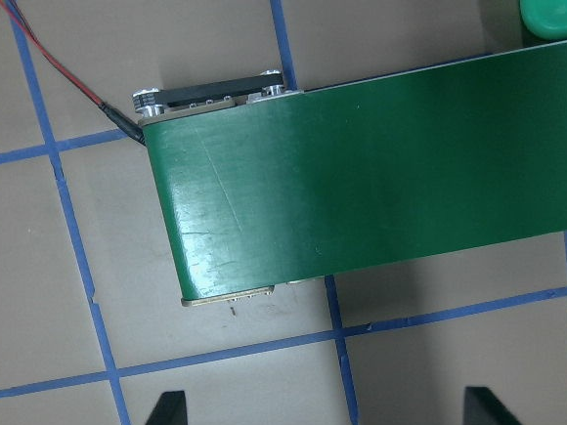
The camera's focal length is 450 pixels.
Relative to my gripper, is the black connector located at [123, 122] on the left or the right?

Left, that's it.

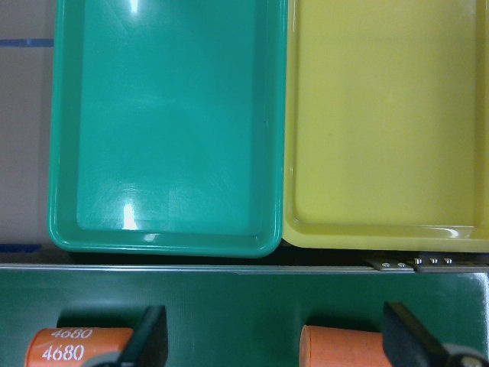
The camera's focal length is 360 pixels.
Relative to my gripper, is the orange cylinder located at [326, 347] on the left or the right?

Right, that's it.

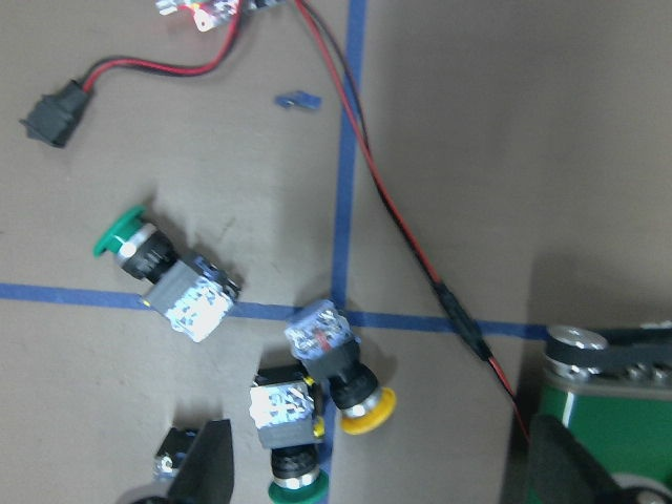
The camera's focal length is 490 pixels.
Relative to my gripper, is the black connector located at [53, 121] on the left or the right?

Left, that's it.

